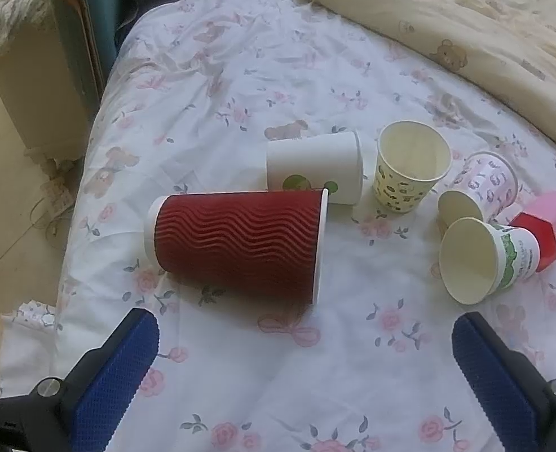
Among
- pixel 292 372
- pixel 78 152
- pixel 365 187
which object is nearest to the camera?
pixel 292 372

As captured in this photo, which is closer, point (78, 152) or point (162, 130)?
point (162, 130)

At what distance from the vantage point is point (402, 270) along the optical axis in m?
0.291

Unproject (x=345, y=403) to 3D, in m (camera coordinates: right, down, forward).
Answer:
(0.046, 0.127, 0.221)

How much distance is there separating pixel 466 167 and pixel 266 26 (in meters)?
0.408

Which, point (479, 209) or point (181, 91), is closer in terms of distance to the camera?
point (479, 209)

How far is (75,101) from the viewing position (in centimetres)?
67.8

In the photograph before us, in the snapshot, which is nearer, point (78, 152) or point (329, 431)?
point (329, 431)

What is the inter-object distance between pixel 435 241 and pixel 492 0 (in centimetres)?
79.2

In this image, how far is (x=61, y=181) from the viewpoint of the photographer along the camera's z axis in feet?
2.891

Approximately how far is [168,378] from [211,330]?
4.9cm

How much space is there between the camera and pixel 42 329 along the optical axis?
20.20 inches

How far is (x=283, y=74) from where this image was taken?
450 millimetres

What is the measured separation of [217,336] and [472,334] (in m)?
0.189

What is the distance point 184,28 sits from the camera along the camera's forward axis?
494mm

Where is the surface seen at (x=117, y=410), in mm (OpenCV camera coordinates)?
(-46, 51, 80)

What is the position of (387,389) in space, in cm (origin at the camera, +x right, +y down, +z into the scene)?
(8.0, 12.3, 23.0)

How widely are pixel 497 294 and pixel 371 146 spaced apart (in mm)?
214

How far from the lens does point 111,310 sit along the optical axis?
23.3 centimetres

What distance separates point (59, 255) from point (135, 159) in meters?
0.654

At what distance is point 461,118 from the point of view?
43.1 cm

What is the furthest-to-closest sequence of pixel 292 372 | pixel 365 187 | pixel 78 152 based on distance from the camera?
pixel 78 152 → pixel 365 187 → pixel 292 372

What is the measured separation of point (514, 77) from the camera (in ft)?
1.353
